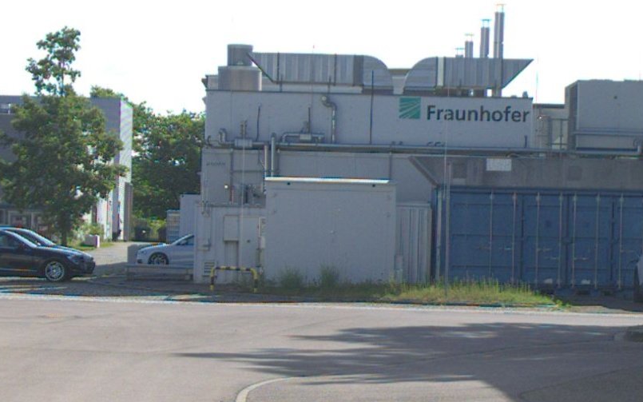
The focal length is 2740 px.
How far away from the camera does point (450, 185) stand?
71435 millimetres

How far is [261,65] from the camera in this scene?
75.6 m

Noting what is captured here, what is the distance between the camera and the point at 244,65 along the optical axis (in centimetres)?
7581

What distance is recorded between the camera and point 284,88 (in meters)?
78.0

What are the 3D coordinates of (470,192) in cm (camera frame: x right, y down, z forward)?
(354, -21, 6552)

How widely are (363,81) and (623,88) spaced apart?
30.2 ft

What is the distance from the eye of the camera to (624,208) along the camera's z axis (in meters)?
65.6

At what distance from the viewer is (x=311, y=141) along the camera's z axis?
235ft

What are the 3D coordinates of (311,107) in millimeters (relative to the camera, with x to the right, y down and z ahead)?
(-249, -2434, 71947)

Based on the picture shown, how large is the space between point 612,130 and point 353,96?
6793 millimetres

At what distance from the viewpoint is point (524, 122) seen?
71976 mm

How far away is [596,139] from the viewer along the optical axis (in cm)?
7141

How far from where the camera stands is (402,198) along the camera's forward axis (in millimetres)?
64883

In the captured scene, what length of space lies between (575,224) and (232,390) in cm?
3957

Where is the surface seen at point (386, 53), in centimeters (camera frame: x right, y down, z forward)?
(171, -383, 7214)
